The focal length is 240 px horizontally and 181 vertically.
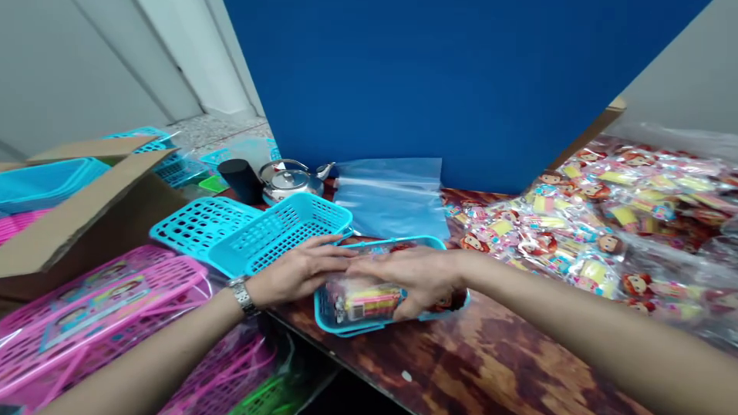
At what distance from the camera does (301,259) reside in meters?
0.295

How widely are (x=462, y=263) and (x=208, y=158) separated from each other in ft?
2.358

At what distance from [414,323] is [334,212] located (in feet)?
0.889

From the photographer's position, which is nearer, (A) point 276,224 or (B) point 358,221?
(A) point 276,224

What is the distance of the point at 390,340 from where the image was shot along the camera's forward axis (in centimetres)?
39.0

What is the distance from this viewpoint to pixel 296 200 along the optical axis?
0.470m

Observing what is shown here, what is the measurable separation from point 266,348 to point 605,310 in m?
0.502

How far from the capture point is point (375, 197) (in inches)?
22.83

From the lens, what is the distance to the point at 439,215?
0.549m

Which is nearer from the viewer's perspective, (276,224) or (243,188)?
(276,224)

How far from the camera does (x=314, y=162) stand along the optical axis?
548 millimetres

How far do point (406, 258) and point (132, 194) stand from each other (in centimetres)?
82.7

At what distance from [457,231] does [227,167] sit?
50.1 centimetres

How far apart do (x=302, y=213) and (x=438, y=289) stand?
1.098 feet

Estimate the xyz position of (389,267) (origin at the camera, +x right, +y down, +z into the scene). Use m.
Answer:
(0.024, 0.086, 0.281)

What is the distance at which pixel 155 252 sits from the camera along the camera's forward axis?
0.494m

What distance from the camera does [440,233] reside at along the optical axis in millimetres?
519

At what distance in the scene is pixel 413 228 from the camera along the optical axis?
52.6 centimetres

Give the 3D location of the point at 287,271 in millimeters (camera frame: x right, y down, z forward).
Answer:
(-90, 93, 288)

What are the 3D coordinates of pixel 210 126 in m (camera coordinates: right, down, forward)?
(-1.236, -0.844, 1.853)
